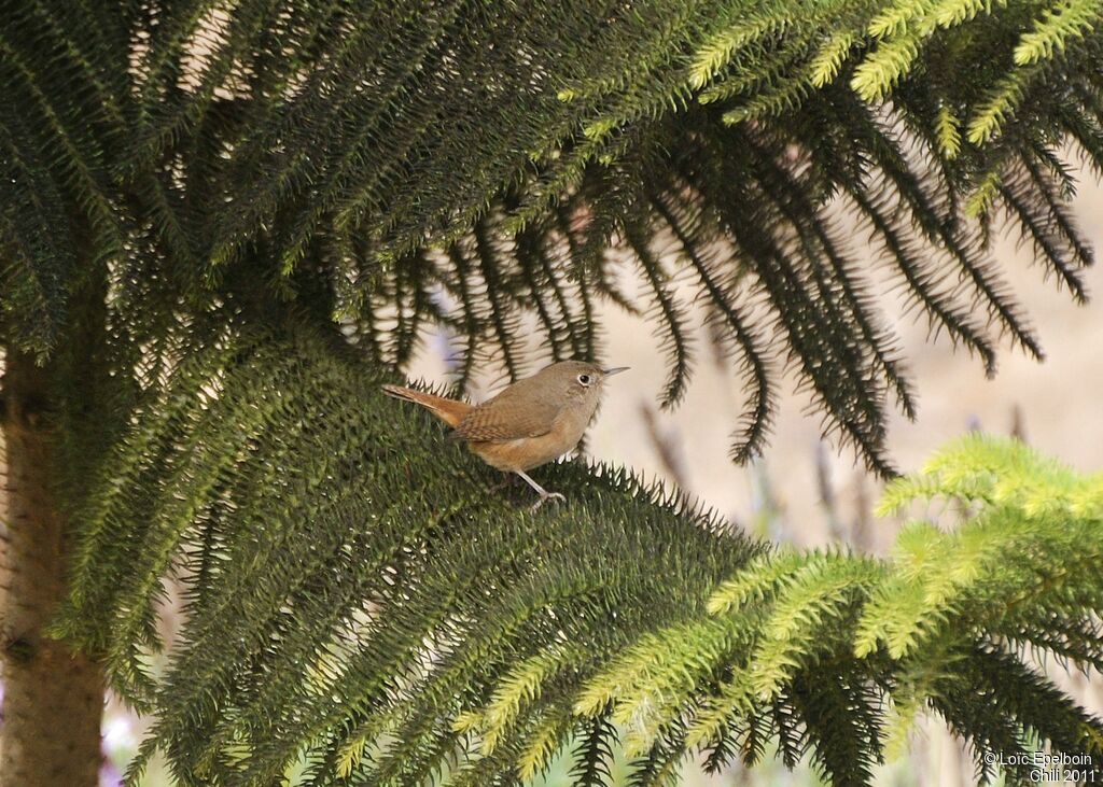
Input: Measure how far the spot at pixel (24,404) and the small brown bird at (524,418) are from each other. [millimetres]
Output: 228
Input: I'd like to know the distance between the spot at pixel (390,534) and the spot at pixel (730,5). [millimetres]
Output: 227
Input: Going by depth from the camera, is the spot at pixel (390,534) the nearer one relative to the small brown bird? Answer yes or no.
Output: Yes.
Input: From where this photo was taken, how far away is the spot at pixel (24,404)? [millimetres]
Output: 858
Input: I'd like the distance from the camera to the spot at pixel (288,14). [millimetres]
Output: 769
